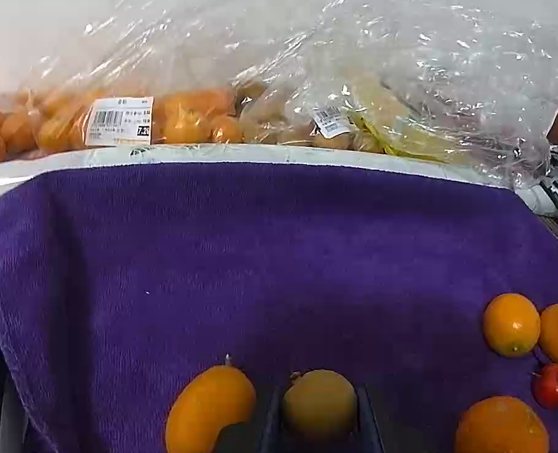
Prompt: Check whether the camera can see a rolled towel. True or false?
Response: False.

Prompt: In this picture, how far from the camera is the spot at pixel <92, 292> in inches?
Response: 6.4 inches.

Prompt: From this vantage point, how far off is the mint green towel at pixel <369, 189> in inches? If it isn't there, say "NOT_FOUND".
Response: NOT_FOUND

